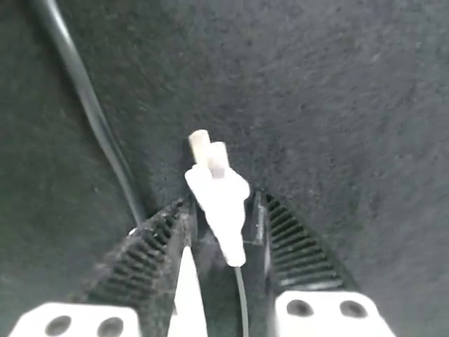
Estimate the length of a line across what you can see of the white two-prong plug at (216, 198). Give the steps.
Actual span ≈ 1.9 cm
Endpoints: (200, 207), (247, 183)
Span in pixels = √((247 - 200)² + (207 - 183)²) = 53 px
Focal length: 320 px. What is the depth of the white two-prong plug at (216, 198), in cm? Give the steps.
Distance from the camera = focal length · actual span / span in pixels = 320 · 1.9 / 53 = 11.5 cm
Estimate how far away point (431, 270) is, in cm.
13.9
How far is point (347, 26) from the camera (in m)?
0.10
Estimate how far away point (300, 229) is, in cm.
10.3
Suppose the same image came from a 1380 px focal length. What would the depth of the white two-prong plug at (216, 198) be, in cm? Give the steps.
Distance from the camera = focal length · actual span / span in pixels = 1380 · 1.9 / 53 = 49.5 cm
